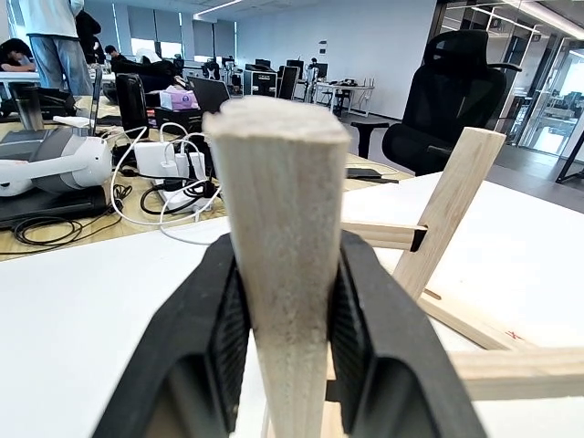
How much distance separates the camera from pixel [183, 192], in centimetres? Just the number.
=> 54.3
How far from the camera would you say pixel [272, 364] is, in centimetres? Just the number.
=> 8.5
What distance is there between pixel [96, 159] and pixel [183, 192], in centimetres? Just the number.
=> 15.4
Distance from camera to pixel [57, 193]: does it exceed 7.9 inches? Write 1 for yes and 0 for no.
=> 1
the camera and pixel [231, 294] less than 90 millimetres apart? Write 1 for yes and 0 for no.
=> 1
